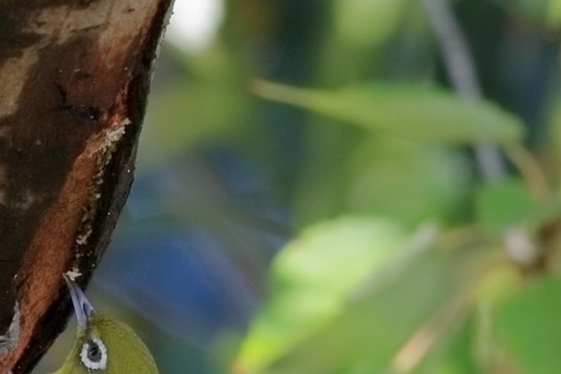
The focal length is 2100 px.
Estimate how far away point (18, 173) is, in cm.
40.2
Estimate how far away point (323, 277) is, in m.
0.548
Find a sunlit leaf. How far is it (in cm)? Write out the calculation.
Location: (403, 112)
Edge pixels: (254, 89), (523, 127)
Apparent size = sqrt((523 - 254)^2 + (127 - 89)^2) = 272 px
Actual size ≈ 6.9 cm
Distance = focal length * actual size / apparent size = 2100 * 6.9 / 272 = 53.3 cm
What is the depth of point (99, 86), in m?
0.396
